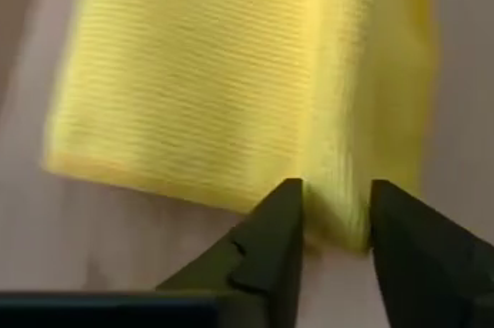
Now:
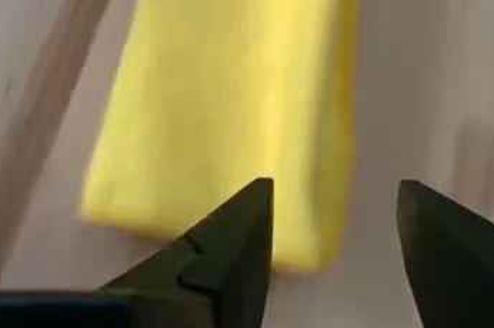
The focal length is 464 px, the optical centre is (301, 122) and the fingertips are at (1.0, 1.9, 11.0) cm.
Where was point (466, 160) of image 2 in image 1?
out of view
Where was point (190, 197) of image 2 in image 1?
[197, 139]
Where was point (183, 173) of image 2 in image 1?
[185, 106]
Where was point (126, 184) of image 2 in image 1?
[106, 123]
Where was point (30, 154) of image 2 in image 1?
out of view
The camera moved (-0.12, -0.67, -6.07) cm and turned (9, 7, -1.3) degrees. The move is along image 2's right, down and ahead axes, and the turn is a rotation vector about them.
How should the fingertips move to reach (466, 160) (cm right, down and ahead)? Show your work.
Match in image 1: out of view, so can't triangulate
Estimated depth ≈ 24.3 cm
Right of the camera = (x - centre x) · depth / focal length = (466 - 301) · 24.3 / 464 = 8.6 cm
Down from the camera = (y - centre y) · depth / focal length = (160 - 122) · 24.3 / 464 = 2.0 cm
Offset = (right, down, depth) - fingertips = (8.6, 2.0, 24.3) - (1.0, 1.9, 11.0) = (7.6, 0.1, 13.3) cm
Is that point where the fingertips would close? no
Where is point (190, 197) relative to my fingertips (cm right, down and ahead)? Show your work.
Match in image 1: (197, 139)
Lens distortion: small
Without the rotation = (197, 139) rotated by (-9, -7, 1.3) degrees = (132, 212)
Disparity in x = 132 - 190 = -58 px
Pixels from centre = 132 - 301 = -169 px
Depth = (focal length · move right - pixels from centre · move ahead) / disparity = (464 · (-0.12) - (-169) · (-6.07)) / (-58) = (-55.68 - 1025.83) / (-58) = -1081.51 / (-58) = 18.6 cm
Right of the camera = (x - centre x) · depth / focal length = (190 - 301) · 18.6 / 464 = -4.4 cm
Down from the camera = (y - centre y) · depth / focal length = (197 - 122) · 18.6 / 464 = 3.0 cm
Offset = (right, down, depth) - fingertips = (-4.4, 3.0, 18.6) - (1.0, 1.9, 11.0) = (-5.4, 1.1, 7.6) cm
Is that point where the fingertips would close? no
